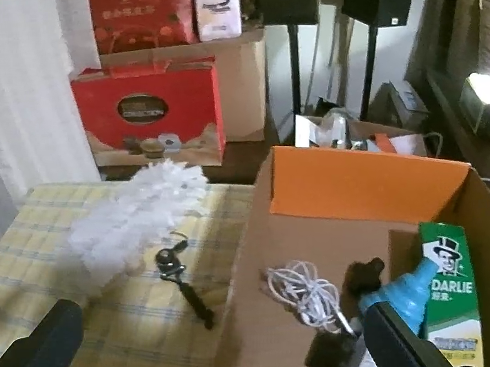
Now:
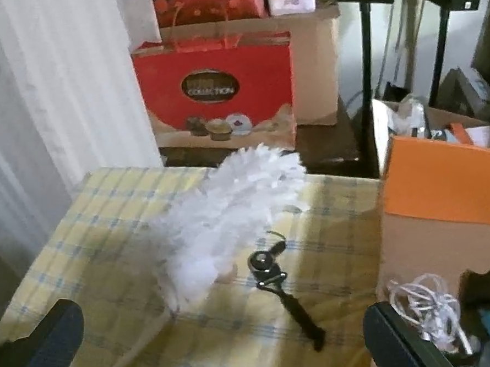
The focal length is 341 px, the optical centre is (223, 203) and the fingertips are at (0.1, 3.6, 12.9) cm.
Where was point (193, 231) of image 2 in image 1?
[104, 231]
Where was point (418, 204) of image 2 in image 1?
[304, 205]
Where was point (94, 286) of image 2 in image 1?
[32, 282]
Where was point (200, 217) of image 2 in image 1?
[110, 219]
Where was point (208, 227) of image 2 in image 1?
[117, 228]
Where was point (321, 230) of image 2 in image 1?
[219, 231]
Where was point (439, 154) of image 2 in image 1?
[323, 159]
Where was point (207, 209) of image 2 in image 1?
[117, 213]
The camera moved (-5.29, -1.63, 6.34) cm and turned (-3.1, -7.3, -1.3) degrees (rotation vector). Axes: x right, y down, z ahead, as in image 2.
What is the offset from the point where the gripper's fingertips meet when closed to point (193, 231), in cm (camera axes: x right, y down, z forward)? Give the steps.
Match in image 1: (104, 231)
Lens distortion: too large to triangulate
Estimated depth ≈ 28.4 cm
Right of the camera = (x - centre x) × depth / focal length = (193 - 223) × 28.4 / 341 = -2.5 cm
Down from the camera = (y - centre y) × depth / focal length = (231 - 203) × 28.4 / 341 = 2.3 cm
From the fingertips = (right, down, depth) - fingertips = (-2.5, 2.3, 28.4) - (0.1, 3.6, 12.9) = (-2.6, -1.3, 15.5) cm
Would the fingertips close on that exact spot? no
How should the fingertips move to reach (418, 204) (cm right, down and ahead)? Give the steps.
Match in image 1: (304, 205)
Lens distortion: too large to triangulate
Estimated depth ≈ 30.7 cm
Right of the camera ≈ 20.0 cm
Down from the camera ≈ 0.1 cm
From the fingertips = (right, down, depth) - fingertips = (20.0, 0.1, 30.7) - (0.1, 3.6, 12.9) = (19.9, -3.5, 17.8) cm
Would the fingertips close on that exact spot? no
